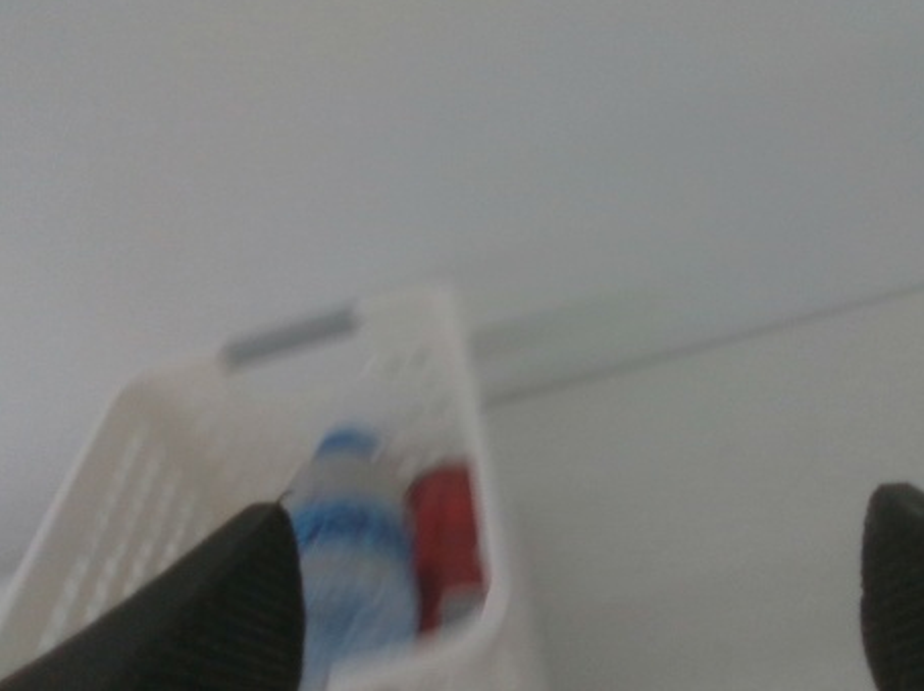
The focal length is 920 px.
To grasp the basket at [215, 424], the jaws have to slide left.
